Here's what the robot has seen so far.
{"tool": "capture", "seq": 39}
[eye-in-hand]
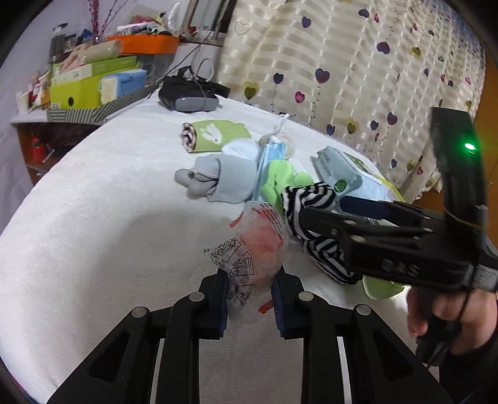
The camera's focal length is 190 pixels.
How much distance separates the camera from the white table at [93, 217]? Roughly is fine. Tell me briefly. Roughly 15 cm from the viewpoint.
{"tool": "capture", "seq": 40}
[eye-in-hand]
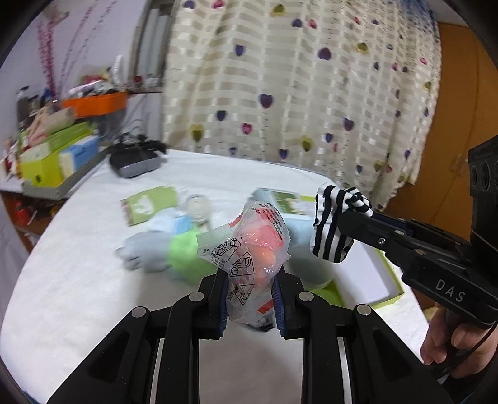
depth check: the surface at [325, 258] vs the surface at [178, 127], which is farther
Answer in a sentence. It would be the surface at [178, 127].
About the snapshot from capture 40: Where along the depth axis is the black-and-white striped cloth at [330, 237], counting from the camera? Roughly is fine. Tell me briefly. Approximately 15 cm.
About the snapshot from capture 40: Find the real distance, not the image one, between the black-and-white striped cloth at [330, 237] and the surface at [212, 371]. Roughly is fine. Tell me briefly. Around 19 cm.
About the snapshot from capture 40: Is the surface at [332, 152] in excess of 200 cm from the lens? nope
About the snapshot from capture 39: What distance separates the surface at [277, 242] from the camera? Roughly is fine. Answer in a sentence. It's roughly 10 cm from the lens.
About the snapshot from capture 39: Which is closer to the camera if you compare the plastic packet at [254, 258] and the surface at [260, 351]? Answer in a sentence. The plastic packet at [254, 258] is the nearer one.
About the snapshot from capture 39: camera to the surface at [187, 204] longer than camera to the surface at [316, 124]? nope
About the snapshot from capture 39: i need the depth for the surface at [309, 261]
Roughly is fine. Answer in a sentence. That's 19 cm.
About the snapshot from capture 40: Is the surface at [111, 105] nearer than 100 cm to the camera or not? yep
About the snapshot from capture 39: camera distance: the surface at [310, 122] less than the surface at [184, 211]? nope
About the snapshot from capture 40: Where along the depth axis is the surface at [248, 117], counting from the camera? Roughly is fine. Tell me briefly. Depth: 70 cm.
